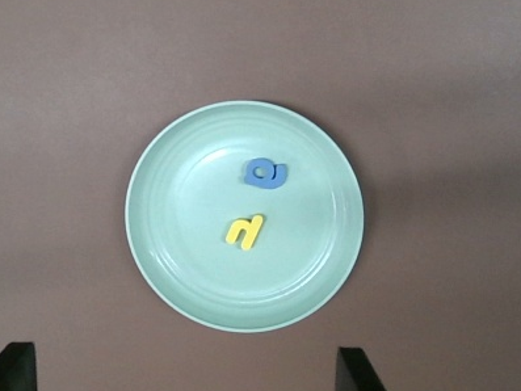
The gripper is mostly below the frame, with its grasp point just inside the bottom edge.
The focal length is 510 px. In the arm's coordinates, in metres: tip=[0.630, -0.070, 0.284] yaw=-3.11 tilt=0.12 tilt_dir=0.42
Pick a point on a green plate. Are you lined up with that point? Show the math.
Green plate: at (190, 193)
Where the gripper would land: (244, 207)
Offset right in the image ~ -0.047 m
Offset up in the image ~ 0.012 m
Image right, in the arm's axes = (cos(yaw), sin(yaw)) = (cos(-3.11), sin(-3.11)) = (-1.000, -0.032)
Image up, in the arm's axes = (-sin(yaw), cos(yaw)) = (0.032, -1.000)
Move = offset right * image right + offset up * image up = -0.047 * (-1.000, -0.032) + 0.012 * (0.032, -1.000) = (0.047, -0.010) m
New position = tip + move = (0.630, -0.070) + (0.047, -0.010) = (0.677, -0.080) m
Length of the move = sqrt(0.047**2 + (-0.010)**2) = 0.048 m
Lined up (within 0.02 m)? 0.048 >= 0.02, so no
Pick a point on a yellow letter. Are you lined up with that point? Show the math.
Yellow letter: at (239, 226)
Where the gripper would land: (244, 207)
Offset right in the image ~ -0.005 m
Offset up in the image ~ -0.016 m
Image right, in the arm's axes = (cos(yaw), sin(yaw)) = (cos(-3.11), sin(-3.11)) = (-1.000, -0.032)
Image up, in the arm's axes = (-sin(yaw), cos(yaw)) = (0.032, -1.000)
Move = offset right * image right + offset up * image up = -0.005 * (-1.000, -0.032) + (-0.016) * (0.032, -1.000) = (0.004, 0.016) m
New position = tip + move = (0.630, -0.070) + (0.004, 0.016) = (0.634, -0.054) m
Length of the move = sqrt(0.004**2 + 0.016**2) = 0.016 m
Lined up (within 0.02 m)? 0.016 < 0.02, so yes
